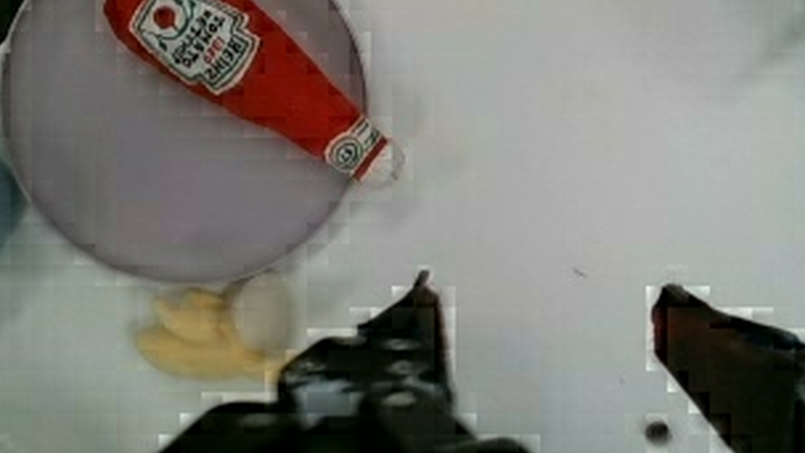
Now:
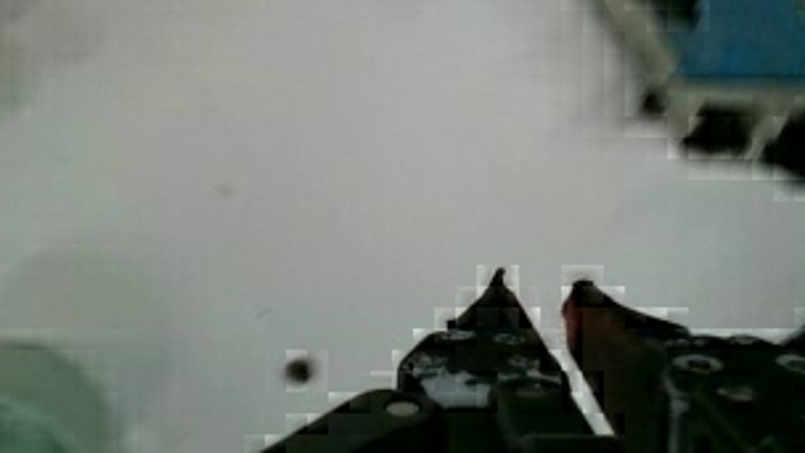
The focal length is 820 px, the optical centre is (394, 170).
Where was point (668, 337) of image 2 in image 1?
on the gripper
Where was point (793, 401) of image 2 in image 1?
on the gripper
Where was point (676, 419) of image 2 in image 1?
on the gripper
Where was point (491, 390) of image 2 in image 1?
on the gripper
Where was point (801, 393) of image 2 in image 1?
on the gripper
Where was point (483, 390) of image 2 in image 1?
on the gripper
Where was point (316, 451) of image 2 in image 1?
on the gripper
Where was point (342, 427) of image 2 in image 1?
on the gripper
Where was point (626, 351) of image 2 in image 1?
on the gripper
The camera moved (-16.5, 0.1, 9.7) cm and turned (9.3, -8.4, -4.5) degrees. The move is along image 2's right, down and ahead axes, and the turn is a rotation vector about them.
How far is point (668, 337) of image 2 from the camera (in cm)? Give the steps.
Same point in image 1: it moves with the camera, so can't triangulate
Depth ≈ 13.8 cm
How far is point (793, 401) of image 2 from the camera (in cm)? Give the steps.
Same point in image 1: it moves with the camera, so can't triangulate
Depth ≈ 11.3 cm
